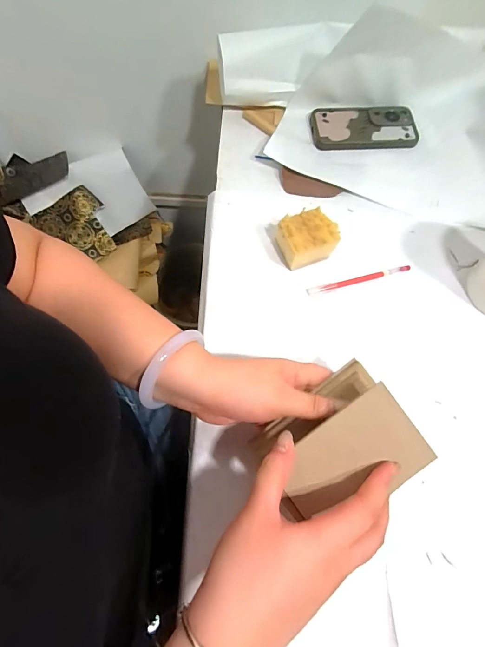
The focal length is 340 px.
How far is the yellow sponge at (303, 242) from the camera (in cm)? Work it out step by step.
Edge pixels: (277, 247), (338, 225)
Actual size across the line of sight ≈ 8.4 cm
Apparent size = √((338 - 277)² + (247 - 225)²) = 65 px
Depth = focal length · actual size / apparent size = 340 · 8.4 / 65 = 43.9 cm
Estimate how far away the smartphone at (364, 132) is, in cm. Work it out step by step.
Edge pixels: (310, 130), (417, 127)
Actual size across the line of sight ≈ 17.2 cm
Apparent size = √((417 - 310)² + (130 - 127)²) = 107 px
Depth = focal length · actual size / apparent size = 340 · 17.2 / 107 = 54.7 cm
